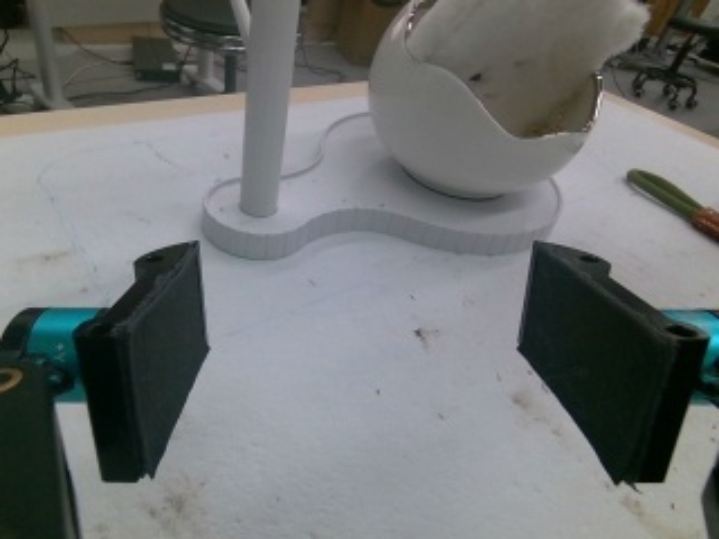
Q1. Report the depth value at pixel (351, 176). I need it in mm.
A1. 311 millimeters

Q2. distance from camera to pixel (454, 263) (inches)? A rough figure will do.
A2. 11 inches

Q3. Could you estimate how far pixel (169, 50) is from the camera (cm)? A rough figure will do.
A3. 210 centimeters

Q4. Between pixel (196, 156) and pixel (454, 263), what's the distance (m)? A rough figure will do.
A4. 0.18 meters

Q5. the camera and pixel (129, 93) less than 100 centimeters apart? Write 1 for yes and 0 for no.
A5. 0

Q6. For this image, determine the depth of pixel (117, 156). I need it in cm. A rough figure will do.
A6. 30 centimeters

